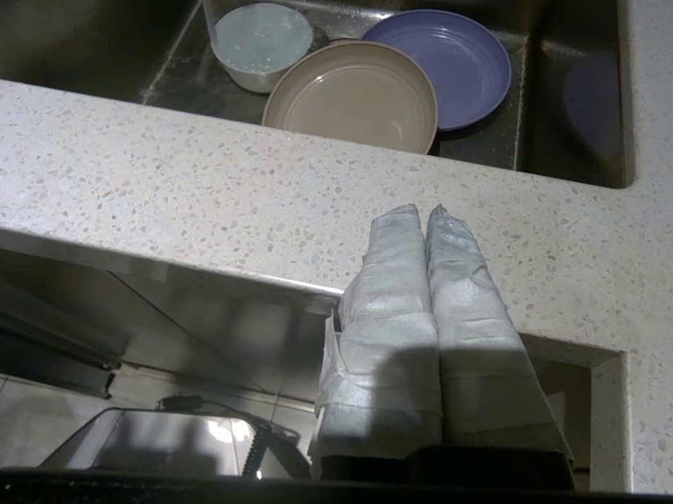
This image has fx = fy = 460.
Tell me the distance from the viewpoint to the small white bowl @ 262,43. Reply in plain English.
It's roughly 57.1 cm from the lens.
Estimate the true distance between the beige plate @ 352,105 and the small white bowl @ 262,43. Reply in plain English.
That's roughly 14.4 cm.
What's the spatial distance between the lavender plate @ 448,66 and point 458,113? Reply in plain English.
Estimated: 8.0 cm.
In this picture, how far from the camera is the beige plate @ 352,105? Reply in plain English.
The beige plate @ 352,105 sits about 53.0 cm away.
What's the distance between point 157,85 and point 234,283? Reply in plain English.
~45.8 cm
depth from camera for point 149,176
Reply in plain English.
Point 149,176 sits about 27.3 cm away.
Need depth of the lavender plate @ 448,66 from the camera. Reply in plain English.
The lavender plate @ 448,66 sits about 57.8 cm away.
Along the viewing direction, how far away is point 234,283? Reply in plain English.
25.5 cm or so.
